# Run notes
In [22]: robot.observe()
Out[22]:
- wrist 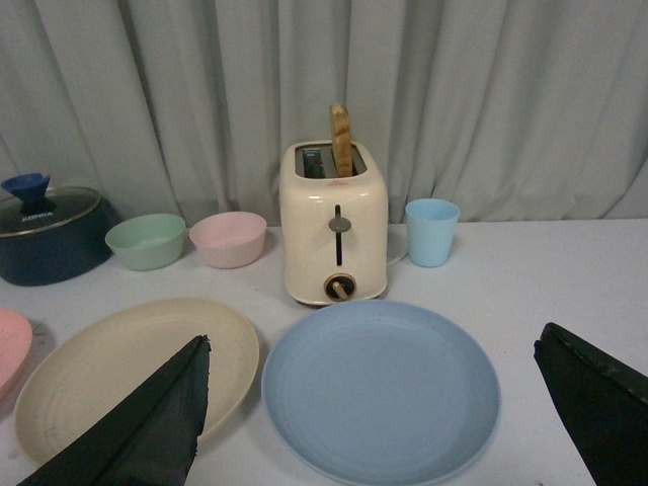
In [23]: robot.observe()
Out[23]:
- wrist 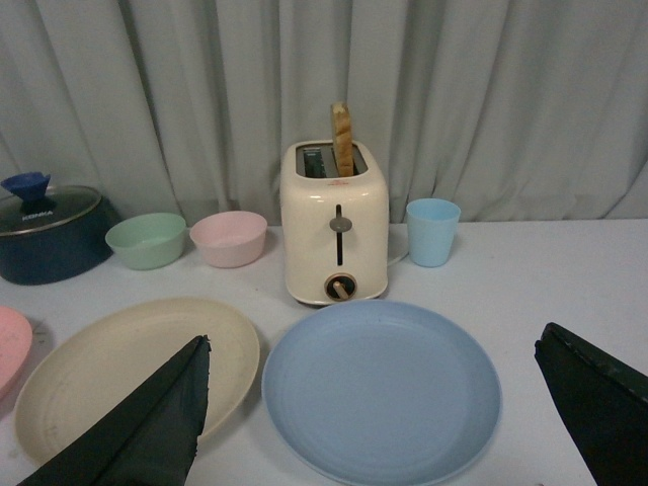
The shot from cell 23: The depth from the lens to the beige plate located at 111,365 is 17.3 inches.
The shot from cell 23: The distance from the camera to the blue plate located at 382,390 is 15.9 inches.
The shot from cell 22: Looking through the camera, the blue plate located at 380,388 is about 16.0 inches away.
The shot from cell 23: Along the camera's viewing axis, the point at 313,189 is 18.0 inches out.
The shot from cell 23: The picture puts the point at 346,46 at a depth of 21.9 inches.
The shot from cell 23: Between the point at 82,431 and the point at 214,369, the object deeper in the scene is the point at 214,369.
